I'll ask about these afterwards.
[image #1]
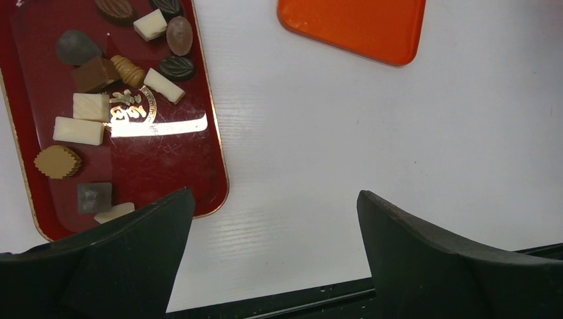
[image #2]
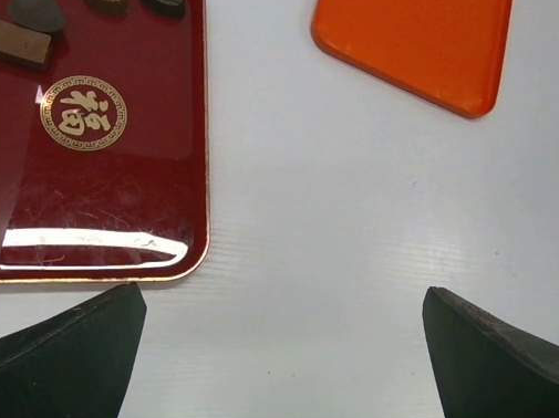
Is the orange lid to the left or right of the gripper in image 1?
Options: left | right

right

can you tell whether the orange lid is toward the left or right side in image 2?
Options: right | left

right

